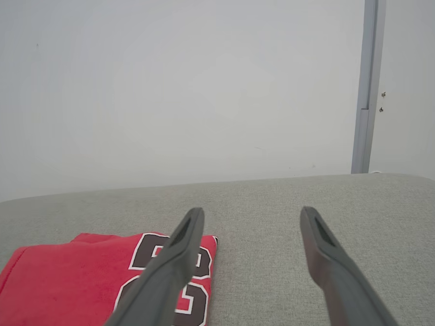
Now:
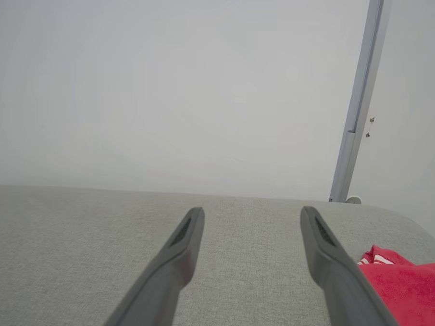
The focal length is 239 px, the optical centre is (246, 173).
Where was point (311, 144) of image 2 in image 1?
[327, 123]
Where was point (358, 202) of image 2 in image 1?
[379, 174]
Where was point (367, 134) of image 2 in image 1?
[381, 109]
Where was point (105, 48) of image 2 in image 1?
[134, 62]
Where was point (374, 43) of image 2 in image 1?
[375, 21]
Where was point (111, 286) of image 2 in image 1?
hidden
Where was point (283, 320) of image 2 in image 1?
hidden
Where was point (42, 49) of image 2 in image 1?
[80, 71]
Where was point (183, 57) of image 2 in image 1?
[202, 60]
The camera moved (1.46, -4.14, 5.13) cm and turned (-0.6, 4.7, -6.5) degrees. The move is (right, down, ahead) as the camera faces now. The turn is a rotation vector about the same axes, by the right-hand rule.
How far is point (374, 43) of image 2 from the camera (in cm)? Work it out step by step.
In image 1: (375, 21)
Lens distortion: small
Without the rotation = (375, 21) rotated by (0.6, -4.7, 6.5) degrees = (367, 38)
Parallax in x = 367 − 374 = -7 px, too small to triangulate
Depth by eye ≈ 51.7 cm
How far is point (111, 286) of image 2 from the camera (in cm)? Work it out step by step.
In image 1: hidden, so can't triangulate
Depth by eye ≈ 25.8 cm
